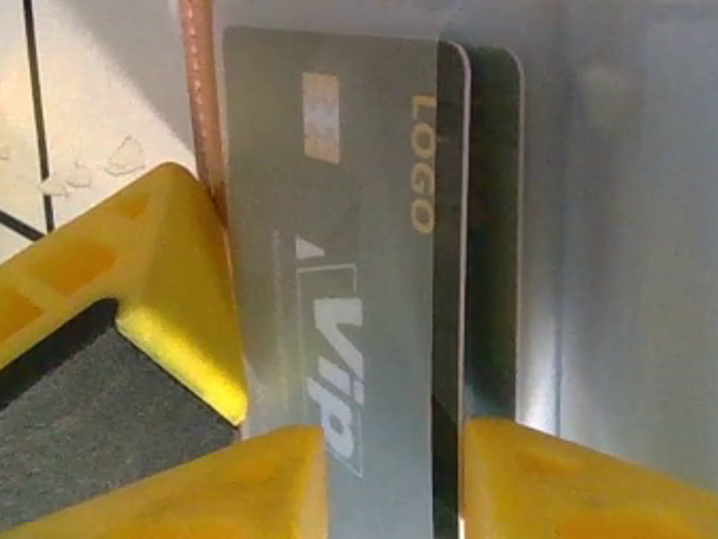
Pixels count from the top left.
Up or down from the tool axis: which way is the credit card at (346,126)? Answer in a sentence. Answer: For pointing at the credit card at (346,126), the required vertical shift in the gripper frame is up.
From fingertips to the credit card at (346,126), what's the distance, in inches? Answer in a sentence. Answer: From the end effector fingertips to the credit card at (346,126) it is 1.6 inches.
